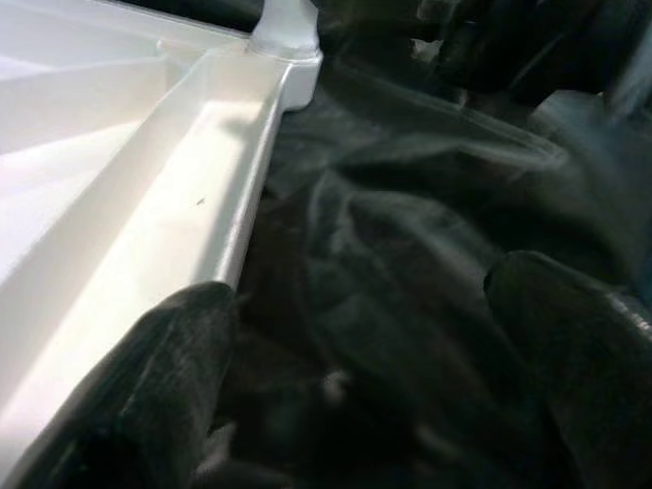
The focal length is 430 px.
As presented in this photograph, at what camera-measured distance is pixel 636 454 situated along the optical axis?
62mm

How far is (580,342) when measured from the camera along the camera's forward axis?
0.07m

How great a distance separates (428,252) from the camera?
18.8 centimetres

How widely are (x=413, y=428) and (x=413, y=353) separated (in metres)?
0.03

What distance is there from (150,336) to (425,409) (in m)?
0.09

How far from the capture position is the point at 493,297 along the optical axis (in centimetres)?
10.1

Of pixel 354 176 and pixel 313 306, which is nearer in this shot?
pixel 313 306

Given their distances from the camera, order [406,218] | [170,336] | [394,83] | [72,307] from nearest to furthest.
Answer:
[170,336] → [72,307] → [406,218] → [394,83]

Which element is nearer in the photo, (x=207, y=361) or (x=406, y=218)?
(x=207, y=361)

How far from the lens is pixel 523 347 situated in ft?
0.29

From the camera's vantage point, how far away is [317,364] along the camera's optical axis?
0.13 m

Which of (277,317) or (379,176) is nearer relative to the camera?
(277,317)

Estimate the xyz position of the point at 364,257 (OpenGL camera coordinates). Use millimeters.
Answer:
(17, -6, -181)

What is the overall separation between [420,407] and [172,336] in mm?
86

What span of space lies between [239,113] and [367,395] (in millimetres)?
213

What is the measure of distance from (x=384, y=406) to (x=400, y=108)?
26.1 cm

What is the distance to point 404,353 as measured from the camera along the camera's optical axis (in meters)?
0.14

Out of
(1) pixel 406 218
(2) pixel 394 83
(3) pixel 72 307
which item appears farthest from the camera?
(2) pixel 394 83

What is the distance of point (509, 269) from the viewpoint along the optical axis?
0.316 feet

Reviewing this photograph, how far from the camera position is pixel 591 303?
7.3cm

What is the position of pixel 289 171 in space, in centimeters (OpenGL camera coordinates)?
(-1.9, 3.8, -22.2)

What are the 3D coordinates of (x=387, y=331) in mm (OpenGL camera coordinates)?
(22, -30, -150)
